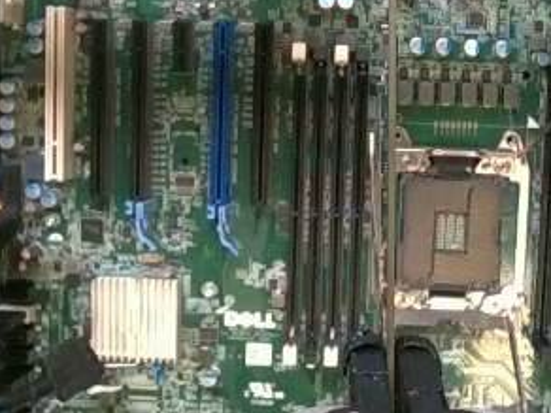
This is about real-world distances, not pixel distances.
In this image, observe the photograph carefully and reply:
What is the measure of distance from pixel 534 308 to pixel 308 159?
0.448 feet

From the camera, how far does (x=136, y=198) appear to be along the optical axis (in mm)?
377

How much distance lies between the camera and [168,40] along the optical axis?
0.37 metres

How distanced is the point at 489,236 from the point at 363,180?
0.07 m

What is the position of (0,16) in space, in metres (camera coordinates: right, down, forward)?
(-0.131, -0.091, 0.357)

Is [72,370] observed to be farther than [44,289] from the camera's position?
No

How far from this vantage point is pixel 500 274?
1.215 ft

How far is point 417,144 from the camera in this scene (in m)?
0.37

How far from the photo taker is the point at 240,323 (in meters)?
0.39

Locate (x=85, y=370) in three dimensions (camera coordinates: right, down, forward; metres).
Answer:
(-0.086, 0.075, 0.352)

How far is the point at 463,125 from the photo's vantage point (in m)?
0.36

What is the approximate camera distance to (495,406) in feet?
1.25

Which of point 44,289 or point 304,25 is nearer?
point 304,25

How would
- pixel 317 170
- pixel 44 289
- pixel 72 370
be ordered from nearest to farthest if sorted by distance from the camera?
pixel 72 370, pixel 317 170, pixel 44 289

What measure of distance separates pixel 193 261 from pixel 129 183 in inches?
2.02

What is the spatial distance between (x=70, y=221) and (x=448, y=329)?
0.20m

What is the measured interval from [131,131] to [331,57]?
0.11 m

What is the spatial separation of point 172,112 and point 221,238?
0.228 ft

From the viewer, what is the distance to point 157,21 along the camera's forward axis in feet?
1.22

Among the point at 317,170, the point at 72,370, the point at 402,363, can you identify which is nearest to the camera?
the point at 402,363

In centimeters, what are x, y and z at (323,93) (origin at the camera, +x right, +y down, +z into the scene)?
(2.4, -5.6, 36.5)

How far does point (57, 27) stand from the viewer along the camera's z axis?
363 millimetres
